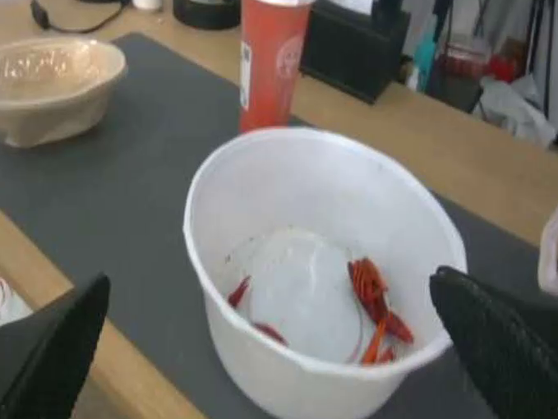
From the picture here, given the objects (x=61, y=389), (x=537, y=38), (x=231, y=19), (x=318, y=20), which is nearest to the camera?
(x=61, y=389)

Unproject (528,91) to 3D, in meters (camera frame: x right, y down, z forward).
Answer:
(1.381, -0.488, 2.403)

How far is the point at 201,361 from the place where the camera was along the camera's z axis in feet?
1.134

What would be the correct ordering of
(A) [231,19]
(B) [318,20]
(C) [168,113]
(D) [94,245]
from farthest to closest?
(A) [231,19] > (B) [318,20] > (C) [168,113] > (D) [94,245]

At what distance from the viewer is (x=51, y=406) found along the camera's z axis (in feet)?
0.273

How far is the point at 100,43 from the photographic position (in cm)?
55.6

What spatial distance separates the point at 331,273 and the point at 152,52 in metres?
0.492

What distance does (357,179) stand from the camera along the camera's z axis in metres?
0.441

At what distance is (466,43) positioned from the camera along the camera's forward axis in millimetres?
1307

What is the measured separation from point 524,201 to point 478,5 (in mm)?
1390

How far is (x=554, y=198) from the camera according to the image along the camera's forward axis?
62.3 cm

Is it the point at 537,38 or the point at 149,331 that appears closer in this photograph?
the point at 149,331

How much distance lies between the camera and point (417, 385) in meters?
0.372

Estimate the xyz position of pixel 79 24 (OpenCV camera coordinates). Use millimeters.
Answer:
(-399, -278, 773)

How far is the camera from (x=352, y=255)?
460 mm

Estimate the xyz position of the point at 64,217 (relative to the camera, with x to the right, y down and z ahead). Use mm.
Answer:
(-242, 6, 426)

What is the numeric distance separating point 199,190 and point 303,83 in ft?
1.430

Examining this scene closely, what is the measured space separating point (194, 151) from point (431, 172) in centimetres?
34.7

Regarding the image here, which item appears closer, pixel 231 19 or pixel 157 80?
pixel 157 80

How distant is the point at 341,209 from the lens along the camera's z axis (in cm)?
45.5

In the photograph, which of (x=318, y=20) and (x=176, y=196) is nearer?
(x=176, y=196)

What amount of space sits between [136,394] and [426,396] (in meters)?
0.255

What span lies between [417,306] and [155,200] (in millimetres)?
300
